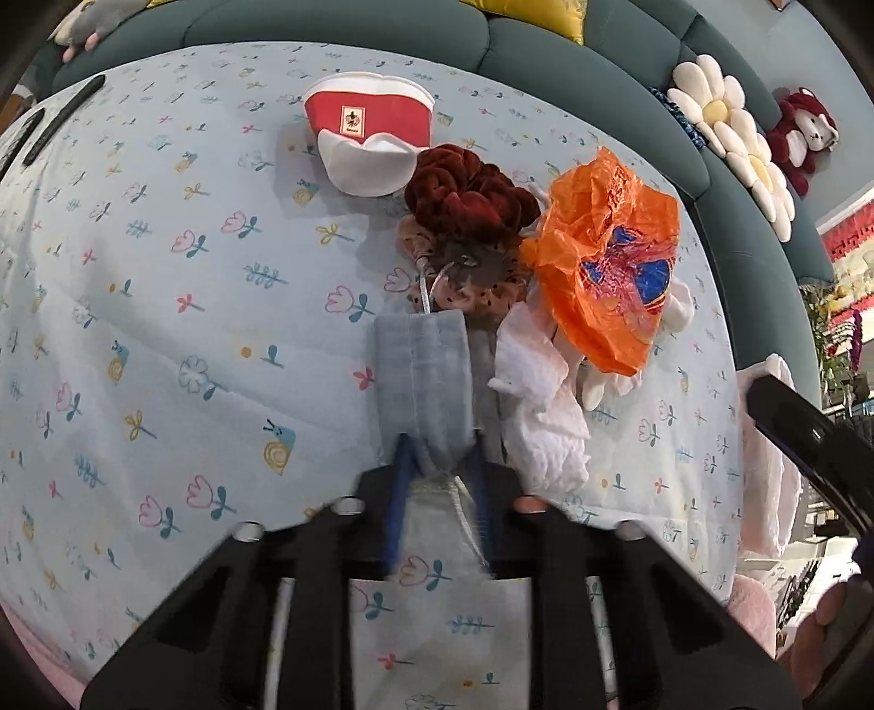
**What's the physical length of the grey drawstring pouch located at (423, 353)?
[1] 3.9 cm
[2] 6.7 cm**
2

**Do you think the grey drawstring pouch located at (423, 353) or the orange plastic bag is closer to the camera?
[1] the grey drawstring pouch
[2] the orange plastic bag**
1

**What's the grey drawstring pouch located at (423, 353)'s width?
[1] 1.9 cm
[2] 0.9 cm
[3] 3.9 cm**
3

